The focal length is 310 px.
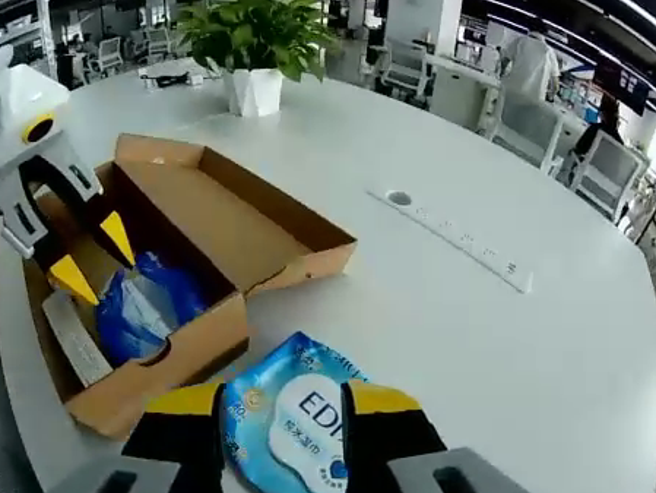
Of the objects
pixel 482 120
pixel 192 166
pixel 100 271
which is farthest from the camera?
pixel 482 120

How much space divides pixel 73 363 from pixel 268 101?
0.702 metres

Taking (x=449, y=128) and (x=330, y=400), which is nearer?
(x=330, y=400)

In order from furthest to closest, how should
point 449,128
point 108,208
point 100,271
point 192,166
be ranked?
1. point 449,128
2. point 192,166
3. point 100,271
4. point 108,208

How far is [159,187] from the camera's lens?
1.050 ft

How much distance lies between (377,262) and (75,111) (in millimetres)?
1148

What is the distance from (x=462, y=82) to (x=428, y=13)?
2736 mm

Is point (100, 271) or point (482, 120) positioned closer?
point (100, 271)

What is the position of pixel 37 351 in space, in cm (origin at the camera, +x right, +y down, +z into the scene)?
(-30.9, 11.7, 20.7)

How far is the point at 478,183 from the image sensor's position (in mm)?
598

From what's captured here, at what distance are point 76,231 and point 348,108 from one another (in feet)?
2.445

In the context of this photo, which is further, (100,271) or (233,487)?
(100,271)

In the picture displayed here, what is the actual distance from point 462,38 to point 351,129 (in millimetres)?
6064

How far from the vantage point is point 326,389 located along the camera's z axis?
0.220 m

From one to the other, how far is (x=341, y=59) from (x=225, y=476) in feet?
19.268

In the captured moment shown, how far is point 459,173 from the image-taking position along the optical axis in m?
0.614

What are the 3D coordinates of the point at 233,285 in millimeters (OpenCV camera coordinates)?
(-69, 29, 216)

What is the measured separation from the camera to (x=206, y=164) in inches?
17.60

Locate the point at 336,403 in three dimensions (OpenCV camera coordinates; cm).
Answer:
(1.0, 11.8, 21.3)

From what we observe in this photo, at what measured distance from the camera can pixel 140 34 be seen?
4194 millimetres

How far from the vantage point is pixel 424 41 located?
13.902 ft

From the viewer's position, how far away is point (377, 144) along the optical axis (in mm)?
658

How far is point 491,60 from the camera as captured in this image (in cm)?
382.3
